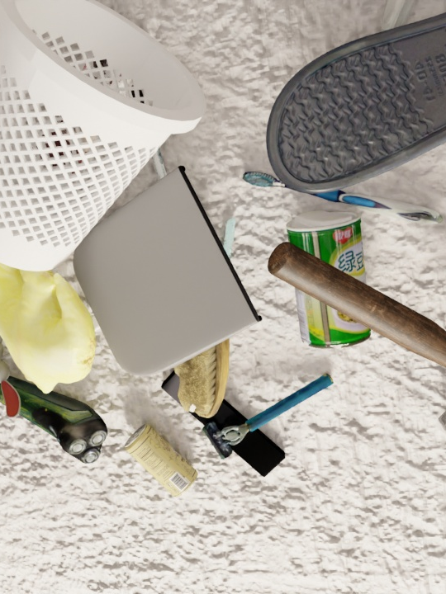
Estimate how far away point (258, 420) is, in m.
0.775
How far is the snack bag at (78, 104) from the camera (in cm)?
75.2
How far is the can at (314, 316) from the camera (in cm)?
71.6
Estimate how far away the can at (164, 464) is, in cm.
83.6
